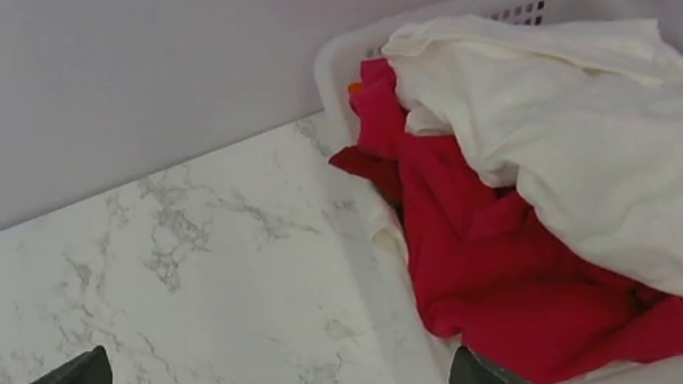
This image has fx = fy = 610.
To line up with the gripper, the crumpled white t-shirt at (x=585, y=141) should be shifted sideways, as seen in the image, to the left.
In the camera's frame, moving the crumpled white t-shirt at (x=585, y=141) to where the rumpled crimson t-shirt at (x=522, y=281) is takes 1 cm to the left, 8 cm down and 6 cm forward.
